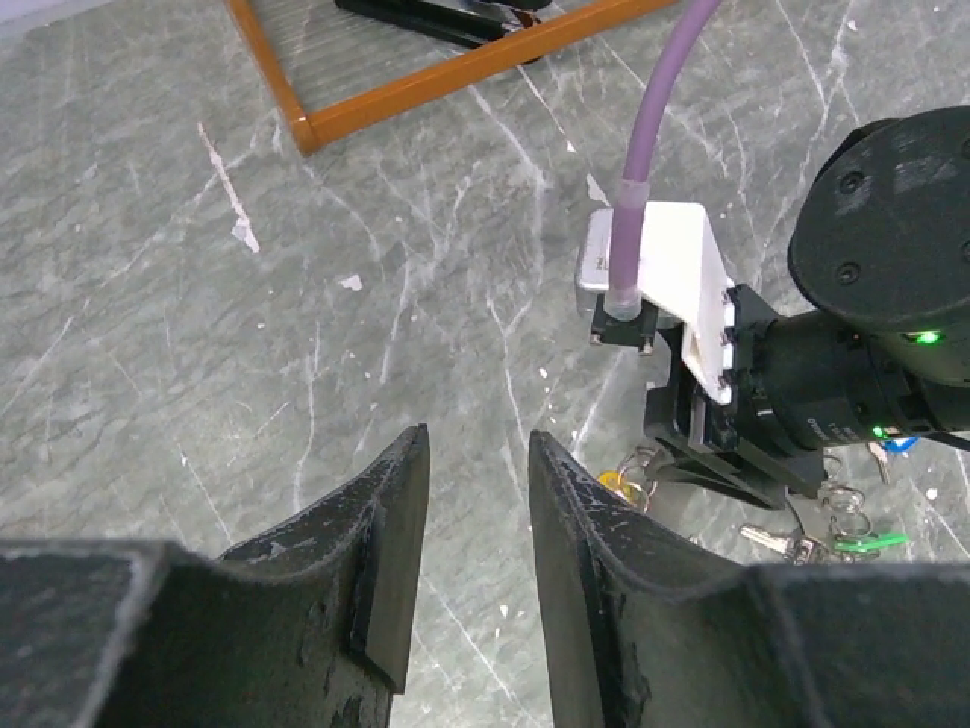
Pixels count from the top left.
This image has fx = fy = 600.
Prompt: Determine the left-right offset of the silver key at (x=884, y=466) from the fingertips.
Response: I'd say 25.8 centimeters right.

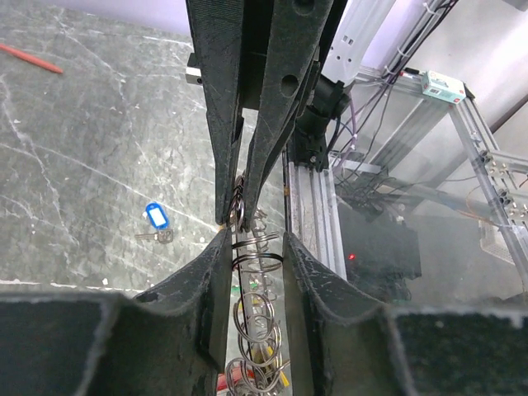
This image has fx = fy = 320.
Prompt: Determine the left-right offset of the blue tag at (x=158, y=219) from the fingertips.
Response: I'd say 16.1 centimeters left.

